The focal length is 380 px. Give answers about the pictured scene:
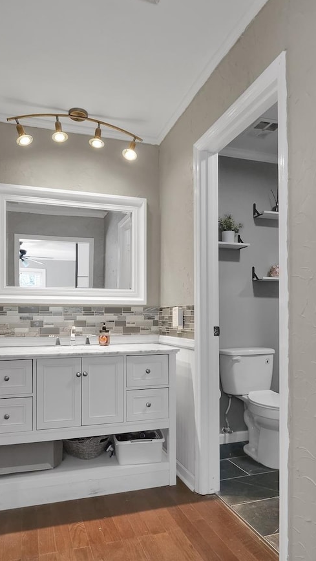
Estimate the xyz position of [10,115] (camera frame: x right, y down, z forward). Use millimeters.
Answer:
(-1010, -1123, 2672)

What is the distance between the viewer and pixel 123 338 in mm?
2795

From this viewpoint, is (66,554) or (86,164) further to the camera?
(86,164)

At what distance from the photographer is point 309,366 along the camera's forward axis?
4.40 ft

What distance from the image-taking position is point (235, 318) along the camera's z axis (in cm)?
308

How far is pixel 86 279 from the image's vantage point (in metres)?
2.76

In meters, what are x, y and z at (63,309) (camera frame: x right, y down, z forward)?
(-0.67, 0.21, 2.68)

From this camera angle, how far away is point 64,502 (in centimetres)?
204

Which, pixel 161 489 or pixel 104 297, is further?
pixel 104 297

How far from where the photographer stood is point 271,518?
6.19 ft

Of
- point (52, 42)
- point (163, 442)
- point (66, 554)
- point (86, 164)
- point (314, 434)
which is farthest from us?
point (86, 164)

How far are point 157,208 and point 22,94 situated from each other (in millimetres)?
1183

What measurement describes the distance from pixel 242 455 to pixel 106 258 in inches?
69.9

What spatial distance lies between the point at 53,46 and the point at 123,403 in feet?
6.44

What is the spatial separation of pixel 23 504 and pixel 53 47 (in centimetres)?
242

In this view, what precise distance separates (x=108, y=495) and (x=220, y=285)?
1710mm

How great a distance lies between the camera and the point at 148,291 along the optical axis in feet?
9.61

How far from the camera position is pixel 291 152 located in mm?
1501

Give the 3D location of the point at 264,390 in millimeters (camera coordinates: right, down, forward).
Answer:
(814, 842, 2896)

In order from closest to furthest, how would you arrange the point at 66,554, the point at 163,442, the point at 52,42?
the point at 66,554, the point at 52,42, the point at 163,442

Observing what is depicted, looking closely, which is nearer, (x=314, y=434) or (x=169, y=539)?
(x=314, y=434)

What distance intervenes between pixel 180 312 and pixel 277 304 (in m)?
1.16

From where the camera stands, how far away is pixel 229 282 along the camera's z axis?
3.09m
